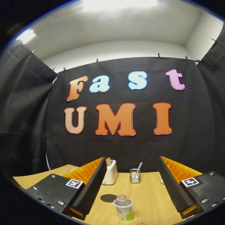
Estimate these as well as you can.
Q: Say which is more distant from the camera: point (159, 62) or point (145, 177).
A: Point (159, 62)
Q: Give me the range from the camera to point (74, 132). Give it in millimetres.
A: Approx. 961 mm
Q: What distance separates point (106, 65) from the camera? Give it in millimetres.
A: Approx. 1134 mm
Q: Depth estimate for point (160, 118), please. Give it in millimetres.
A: Approx. 743 mm
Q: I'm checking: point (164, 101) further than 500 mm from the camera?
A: Yes
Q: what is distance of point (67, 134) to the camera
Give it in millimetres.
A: Approx. 1000 mm
